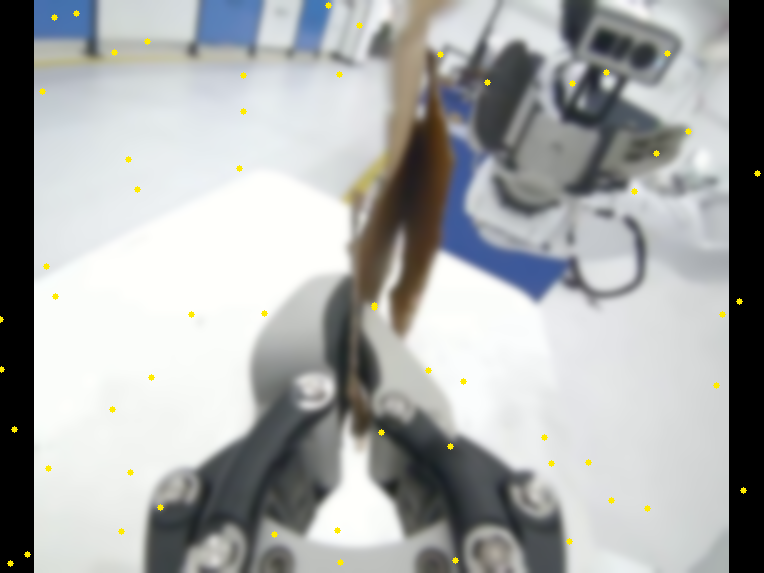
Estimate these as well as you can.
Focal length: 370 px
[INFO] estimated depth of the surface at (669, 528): 4.9ft
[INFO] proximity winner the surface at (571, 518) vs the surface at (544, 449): the surface at (571, 518)
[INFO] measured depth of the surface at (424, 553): 0.2ft
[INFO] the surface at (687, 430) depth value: 7.0ft
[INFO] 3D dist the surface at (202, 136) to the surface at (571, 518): 8.9ft
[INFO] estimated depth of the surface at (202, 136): 7.8ft
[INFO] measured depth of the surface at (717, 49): 18.1ft
